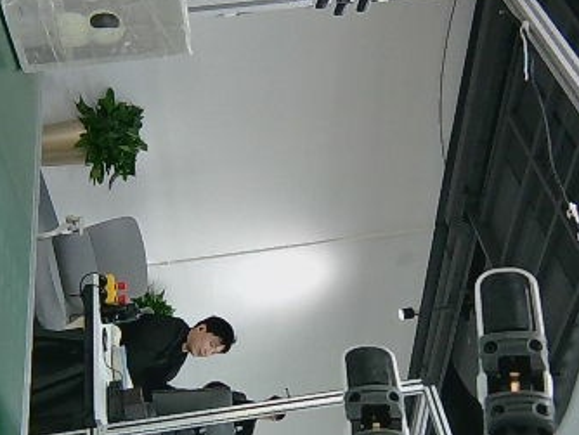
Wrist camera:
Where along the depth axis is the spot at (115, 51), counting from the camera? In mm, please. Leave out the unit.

934

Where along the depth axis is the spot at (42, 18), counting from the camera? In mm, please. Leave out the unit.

887

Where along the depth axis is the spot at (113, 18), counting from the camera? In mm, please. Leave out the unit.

913

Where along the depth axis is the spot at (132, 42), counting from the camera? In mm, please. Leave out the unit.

925

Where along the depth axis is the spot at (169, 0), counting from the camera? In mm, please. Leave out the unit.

880

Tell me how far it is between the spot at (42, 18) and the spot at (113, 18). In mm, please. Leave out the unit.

75

